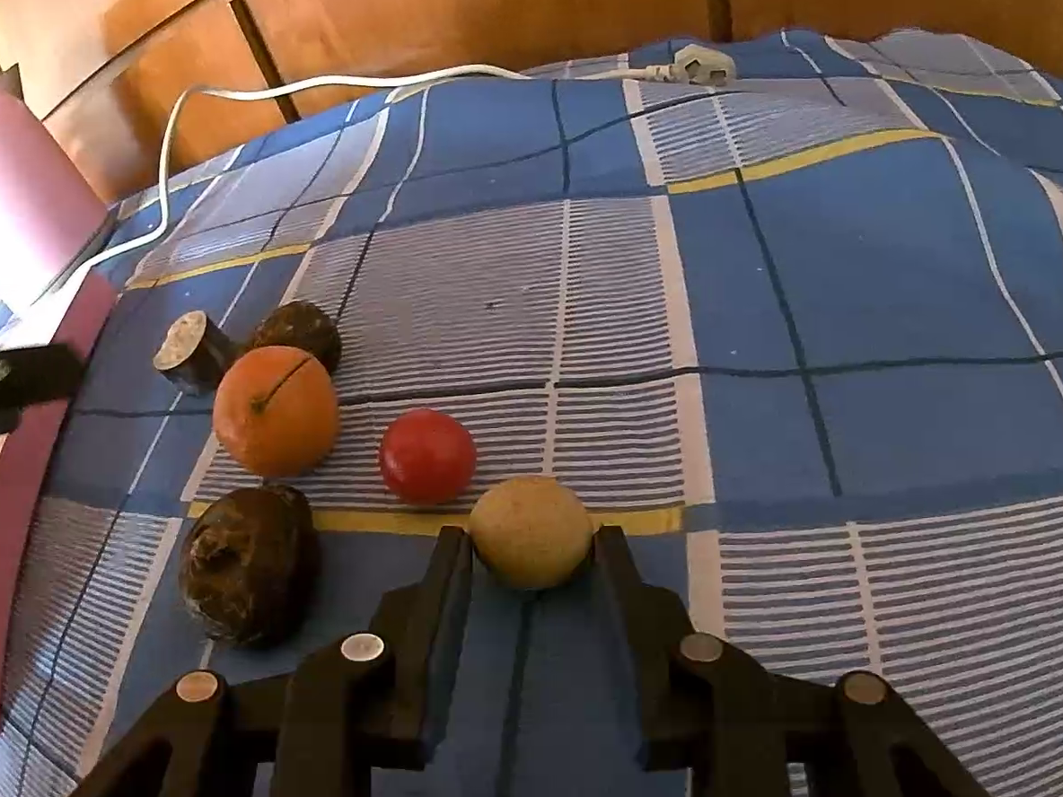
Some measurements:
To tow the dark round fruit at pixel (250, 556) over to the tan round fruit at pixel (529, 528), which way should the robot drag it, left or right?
right

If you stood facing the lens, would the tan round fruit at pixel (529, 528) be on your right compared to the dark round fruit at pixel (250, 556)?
no

